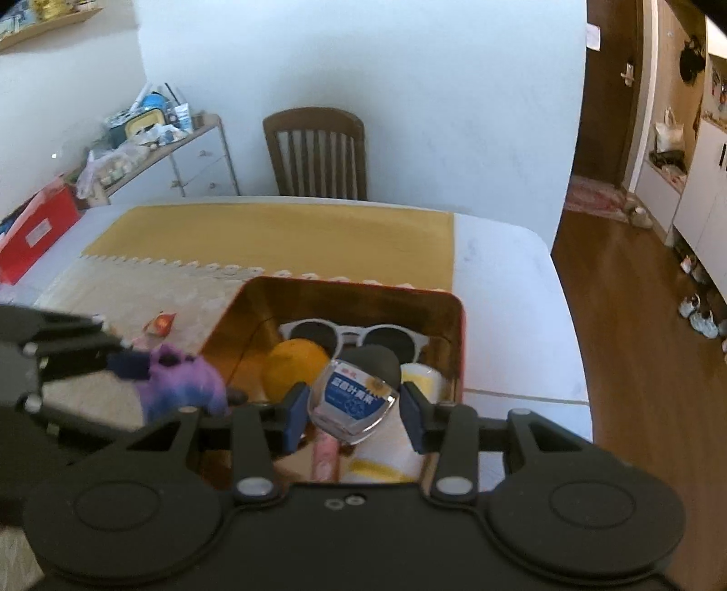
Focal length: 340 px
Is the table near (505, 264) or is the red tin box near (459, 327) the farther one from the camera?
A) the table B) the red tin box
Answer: A
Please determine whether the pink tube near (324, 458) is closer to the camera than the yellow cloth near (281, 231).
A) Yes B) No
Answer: A
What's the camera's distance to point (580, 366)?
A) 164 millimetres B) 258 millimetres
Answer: B
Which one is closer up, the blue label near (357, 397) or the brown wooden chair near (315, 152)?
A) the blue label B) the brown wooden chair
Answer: A
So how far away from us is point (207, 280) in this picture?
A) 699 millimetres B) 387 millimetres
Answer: B
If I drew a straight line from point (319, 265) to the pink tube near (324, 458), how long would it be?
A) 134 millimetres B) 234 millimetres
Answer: B
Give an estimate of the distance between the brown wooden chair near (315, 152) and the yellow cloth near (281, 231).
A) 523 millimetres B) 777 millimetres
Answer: B
